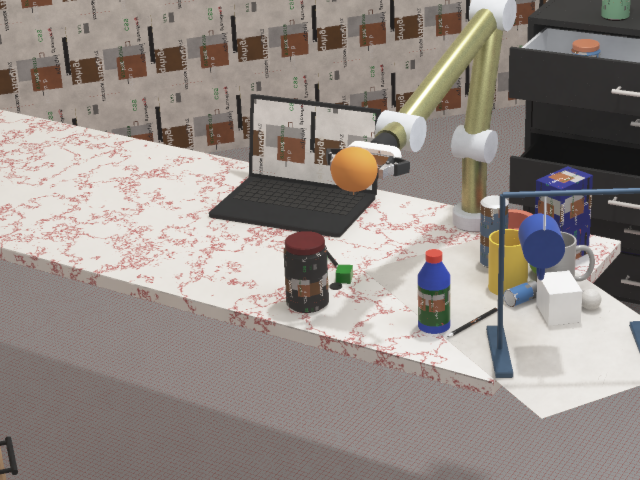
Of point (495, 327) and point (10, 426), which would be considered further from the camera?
point (10, 426)

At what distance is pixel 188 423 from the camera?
3.589 m

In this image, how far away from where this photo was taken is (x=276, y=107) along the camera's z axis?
3085 mm

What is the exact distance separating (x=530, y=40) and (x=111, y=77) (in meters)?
1.713

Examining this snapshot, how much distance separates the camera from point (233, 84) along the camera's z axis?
16.679 feet

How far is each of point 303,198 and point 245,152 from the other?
7.035 ft

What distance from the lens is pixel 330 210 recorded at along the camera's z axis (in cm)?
297.7

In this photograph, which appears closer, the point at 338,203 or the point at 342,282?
the point at 342,282

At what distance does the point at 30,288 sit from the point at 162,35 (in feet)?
3.686

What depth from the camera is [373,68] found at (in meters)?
5.220

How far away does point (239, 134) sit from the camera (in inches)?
203.63

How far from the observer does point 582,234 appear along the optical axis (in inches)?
108.21

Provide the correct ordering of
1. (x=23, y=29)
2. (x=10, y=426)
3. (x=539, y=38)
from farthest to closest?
(x=23, y=29) → (x=539, y=38) → (x=10, y=426)

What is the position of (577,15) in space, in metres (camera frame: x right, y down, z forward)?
(0.694, -0.605, 3.838)

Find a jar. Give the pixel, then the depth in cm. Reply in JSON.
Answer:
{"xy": [306, 272], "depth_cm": 257.1}

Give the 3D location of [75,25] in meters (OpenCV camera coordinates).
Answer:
(-0.828, -0.726, 4.824)

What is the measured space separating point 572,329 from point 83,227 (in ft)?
3.486

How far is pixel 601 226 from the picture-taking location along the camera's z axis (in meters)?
3.985
